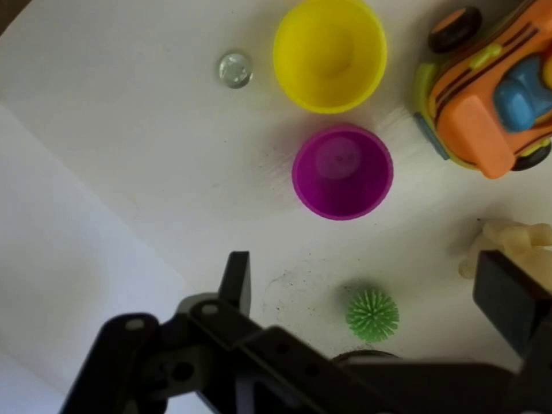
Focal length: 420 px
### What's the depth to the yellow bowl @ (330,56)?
25.3cm

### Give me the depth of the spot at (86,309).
24.0cm

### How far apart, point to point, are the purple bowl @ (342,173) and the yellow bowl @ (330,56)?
7.8cm

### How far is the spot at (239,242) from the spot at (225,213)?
2.7cm

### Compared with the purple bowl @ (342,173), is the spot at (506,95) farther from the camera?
No

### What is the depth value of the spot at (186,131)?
28.4cm

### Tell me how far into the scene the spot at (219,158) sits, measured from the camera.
29.1cm

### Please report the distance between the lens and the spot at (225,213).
30.9cm

